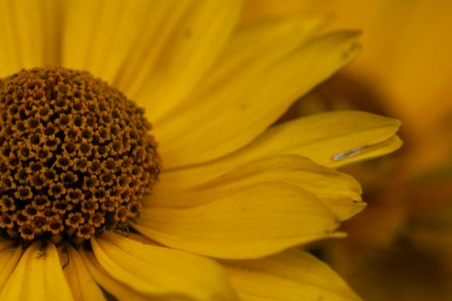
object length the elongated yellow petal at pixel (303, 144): 2.2 cm
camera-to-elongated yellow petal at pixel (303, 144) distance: 21.8 cm
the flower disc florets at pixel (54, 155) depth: 22.4 cm
